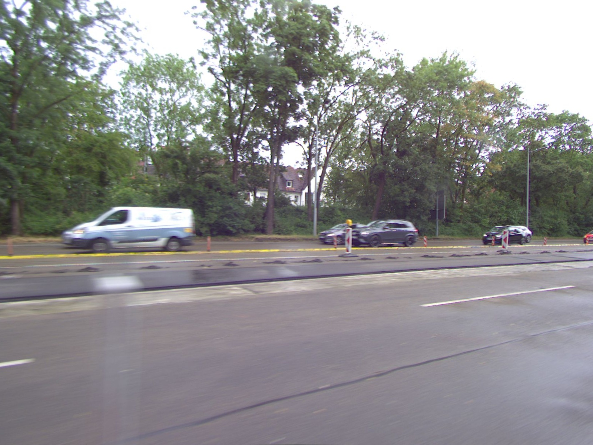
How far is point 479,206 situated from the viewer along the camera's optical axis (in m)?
40.0

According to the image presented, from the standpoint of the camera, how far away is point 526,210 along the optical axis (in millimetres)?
41915

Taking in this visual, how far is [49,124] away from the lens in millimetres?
22450

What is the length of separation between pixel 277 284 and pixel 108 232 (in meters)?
9.62

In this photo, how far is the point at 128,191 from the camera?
22.3m

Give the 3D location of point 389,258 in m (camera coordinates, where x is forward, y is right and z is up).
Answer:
(14.82, 3.78, -1.40)

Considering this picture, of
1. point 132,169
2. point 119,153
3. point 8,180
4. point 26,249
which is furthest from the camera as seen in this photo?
point 119,153

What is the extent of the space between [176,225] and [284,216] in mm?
14271

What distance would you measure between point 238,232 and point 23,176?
13.0 metres

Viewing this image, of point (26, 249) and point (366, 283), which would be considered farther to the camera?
point (26, 249)

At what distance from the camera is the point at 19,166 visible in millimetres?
18954

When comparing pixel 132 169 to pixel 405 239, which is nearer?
pixel 405 239

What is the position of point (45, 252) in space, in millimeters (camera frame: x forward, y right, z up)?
(14476, -9945, -1157)

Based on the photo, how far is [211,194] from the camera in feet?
81.6

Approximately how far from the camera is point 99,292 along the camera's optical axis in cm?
767

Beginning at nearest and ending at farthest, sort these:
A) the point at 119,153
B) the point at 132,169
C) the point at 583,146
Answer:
the point at 132,169, the point at 119,153, the point at 583,146

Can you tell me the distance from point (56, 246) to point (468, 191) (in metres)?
48.9

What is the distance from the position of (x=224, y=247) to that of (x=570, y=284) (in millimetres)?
12907

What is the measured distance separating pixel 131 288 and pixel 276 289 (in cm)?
316

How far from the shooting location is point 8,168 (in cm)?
1815

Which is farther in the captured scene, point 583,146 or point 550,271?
point 583,146

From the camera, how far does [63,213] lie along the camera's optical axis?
2342cm

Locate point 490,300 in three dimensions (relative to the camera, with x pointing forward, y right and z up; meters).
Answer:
(7.21, 3.85, -1.49)
